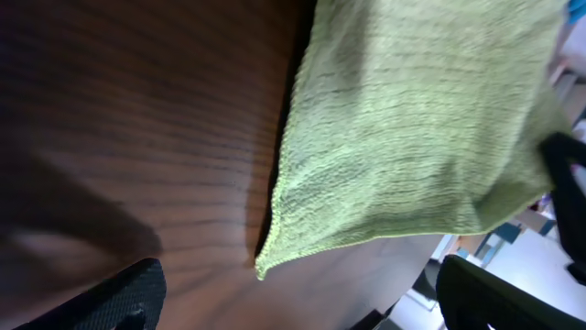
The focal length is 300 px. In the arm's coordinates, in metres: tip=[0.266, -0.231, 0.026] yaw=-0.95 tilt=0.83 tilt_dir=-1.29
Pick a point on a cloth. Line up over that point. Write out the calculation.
Cloth: at (413, 137)
Going straight down, the gripper lands at: (224, 209)
Error right in the picture ≈ 0.128 m
Error up in the picture ≈ -0.022 m (measured parallel to the ground, though from here the point appears above the landing spot)
Picture right, in the arm's axes = (cos(yaw), sin(yaw)) = (cos(-0.95), sin(-0.95)) = (0.582, -0.813)
Picture up, in the arm's axes = (-sin(yaw), cos(yaw)) = (0.813, 0.582)
Move = error right × picture right + error up × picture up = 0.128 × (0.582, -0.813) + (-0.022) × (0.813, 0.582) = (0.057, -0.117) m
Target = tip + move = (0.266, -0.231) + (0.057, -0.117) = (0.323, -0.348) m
Distance to move = √(0.057² + (-0.117)²) = 0.130 m
Lined up to begin with (within 0.02 m)? 0.130 ≥ 0.02, so no
